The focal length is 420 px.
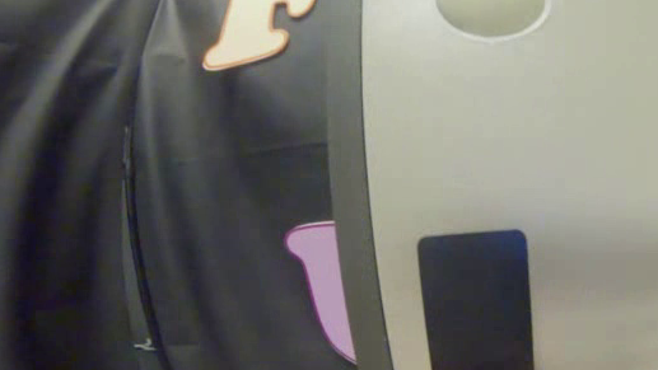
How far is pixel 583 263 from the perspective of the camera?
110 mm

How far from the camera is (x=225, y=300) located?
2.380 feet

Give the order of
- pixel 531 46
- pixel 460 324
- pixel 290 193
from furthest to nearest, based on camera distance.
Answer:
1. pixel 290 193
2. pixel 531 46
3. pixel 460 324

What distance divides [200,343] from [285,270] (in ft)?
0.83

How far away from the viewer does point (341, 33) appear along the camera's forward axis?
14.9cm

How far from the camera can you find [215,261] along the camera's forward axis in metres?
0.74

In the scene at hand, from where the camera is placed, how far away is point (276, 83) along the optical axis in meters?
0.72

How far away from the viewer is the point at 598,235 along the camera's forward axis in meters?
0.11

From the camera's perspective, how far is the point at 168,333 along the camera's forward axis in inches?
29.08

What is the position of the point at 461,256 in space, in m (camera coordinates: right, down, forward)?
(0.033, 0.021, 0.100)

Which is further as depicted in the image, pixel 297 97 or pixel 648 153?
pixel 297 97

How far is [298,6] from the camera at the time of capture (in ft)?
2.37

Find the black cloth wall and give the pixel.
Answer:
(51, 216)

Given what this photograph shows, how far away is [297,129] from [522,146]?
60.1 cm

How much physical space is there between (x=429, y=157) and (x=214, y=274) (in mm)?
679

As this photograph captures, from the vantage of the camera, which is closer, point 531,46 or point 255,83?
point 531,46

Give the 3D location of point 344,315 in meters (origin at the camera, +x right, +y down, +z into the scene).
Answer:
(0.016, 0.238, 0.646)

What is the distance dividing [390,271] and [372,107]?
63 millimetres
